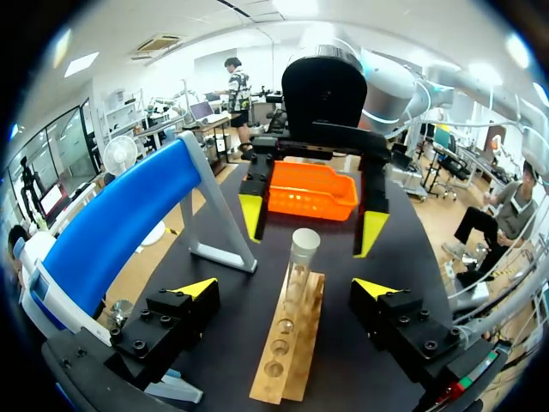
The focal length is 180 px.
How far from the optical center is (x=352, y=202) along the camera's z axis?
0.426 meters

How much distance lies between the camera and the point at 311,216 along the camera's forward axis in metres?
0.482

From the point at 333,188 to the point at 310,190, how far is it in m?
0.071

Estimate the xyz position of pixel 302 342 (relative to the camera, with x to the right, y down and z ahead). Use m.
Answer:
(0.030, 0.202, 0.235)

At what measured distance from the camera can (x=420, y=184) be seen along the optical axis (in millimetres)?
2024

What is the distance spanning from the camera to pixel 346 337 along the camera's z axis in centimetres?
24.7

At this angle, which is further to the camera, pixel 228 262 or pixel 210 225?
pixel 210 225

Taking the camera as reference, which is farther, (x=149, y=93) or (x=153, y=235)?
(x=149, y=93)

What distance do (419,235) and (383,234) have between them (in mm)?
136

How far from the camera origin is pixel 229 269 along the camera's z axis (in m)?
0.359

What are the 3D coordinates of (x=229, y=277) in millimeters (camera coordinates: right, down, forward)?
(-109, 127, 343)

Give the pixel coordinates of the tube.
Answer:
(302,258)

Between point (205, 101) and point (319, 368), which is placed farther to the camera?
point (205, 101)

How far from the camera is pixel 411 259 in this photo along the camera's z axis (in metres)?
0.363

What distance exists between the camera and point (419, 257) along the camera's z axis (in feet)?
1.195

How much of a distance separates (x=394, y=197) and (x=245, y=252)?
54.0 centimetres

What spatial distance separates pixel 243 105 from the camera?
78.27 inches

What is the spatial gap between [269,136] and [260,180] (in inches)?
1.91
